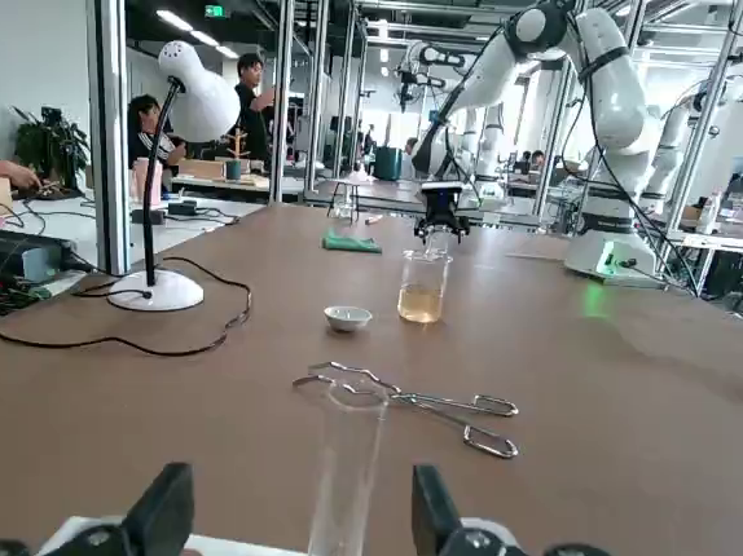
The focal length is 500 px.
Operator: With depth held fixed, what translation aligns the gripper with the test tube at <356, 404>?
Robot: Needs 1.6 centimeters to the right and 2.7 centimeters up to point at the test tube at <356, 404>.
